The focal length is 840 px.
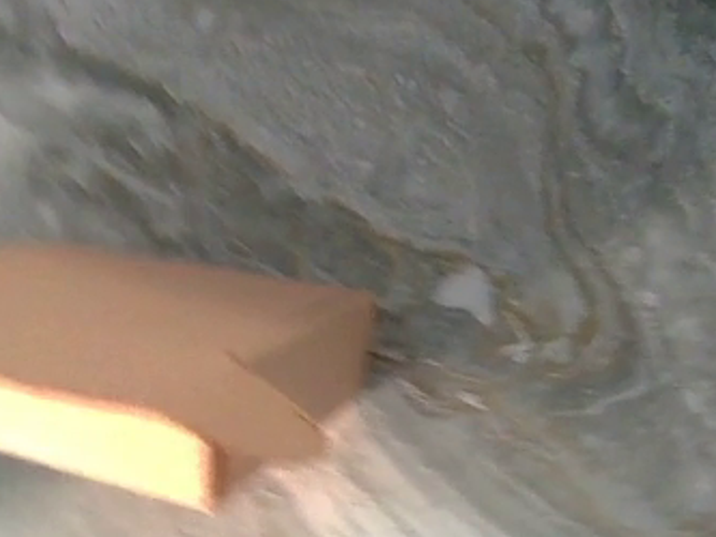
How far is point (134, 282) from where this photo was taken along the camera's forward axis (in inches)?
10.91

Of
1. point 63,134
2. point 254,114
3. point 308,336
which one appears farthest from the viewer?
point 63,134

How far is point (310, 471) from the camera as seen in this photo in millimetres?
301

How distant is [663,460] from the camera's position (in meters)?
0.264

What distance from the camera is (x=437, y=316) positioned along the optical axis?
0.986 ft

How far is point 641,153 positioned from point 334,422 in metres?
0.138

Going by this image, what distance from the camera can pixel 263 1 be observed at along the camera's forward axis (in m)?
0.367

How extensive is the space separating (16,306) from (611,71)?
8.35 inches

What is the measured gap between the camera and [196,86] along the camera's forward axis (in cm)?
36.8

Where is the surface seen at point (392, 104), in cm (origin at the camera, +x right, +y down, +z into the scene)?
(1.2, -6.3, 33.0)

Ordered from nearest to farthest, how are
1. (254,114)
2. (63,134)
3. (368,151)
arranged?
(368,151), (254,114), (63,134)

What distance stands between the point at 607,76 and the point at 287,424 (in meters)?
0.183

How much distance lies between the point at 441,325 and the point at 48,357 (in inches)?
5.82

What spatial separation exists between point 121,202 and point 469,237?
6.21 inches

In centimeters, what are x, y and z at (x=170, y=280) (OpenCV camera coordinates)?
(-6.6, 0.4, 29.2)

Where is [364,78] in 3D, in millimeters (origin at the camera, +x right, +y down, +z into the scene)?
(2, -75, 338)

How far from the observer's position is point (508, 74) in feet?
1.038

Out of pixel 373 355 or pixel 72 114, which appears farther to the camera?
pixel 72 114

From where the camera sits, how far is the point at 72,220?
1.228 ft

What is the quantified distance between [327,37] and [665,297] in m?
0.167

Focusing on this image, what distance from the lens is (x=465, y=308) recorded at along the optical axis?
0.978ft

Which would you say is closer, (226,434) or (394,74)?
(226,434)

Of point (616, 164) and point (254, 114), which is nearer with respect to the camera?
point (616, 164)
